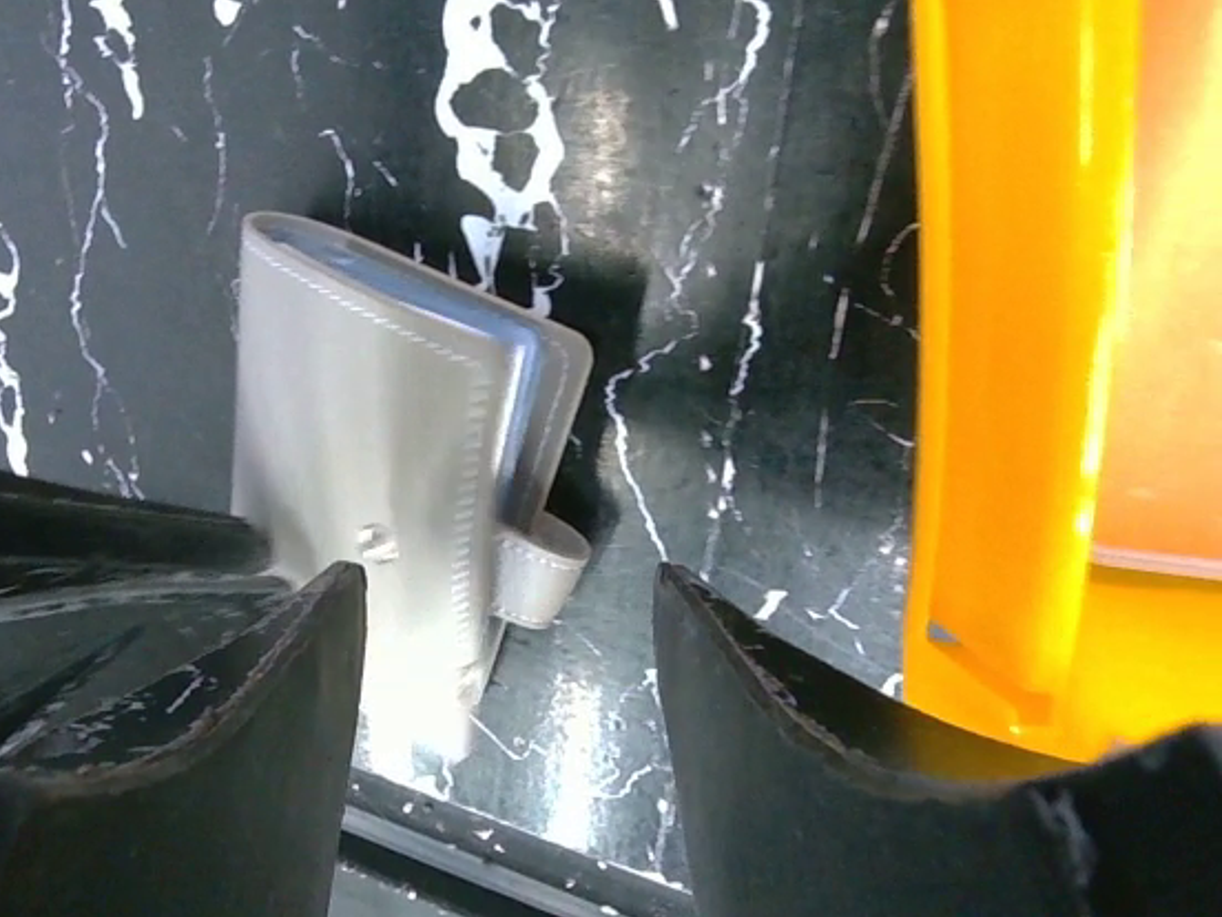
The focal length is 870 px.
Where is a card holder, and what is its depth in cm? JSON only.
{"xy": [408, 404], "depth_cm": 15.0}
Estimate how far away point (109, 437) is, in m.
0.241
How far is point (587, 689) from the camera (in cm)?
20.6
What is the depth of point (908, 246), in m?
0.140
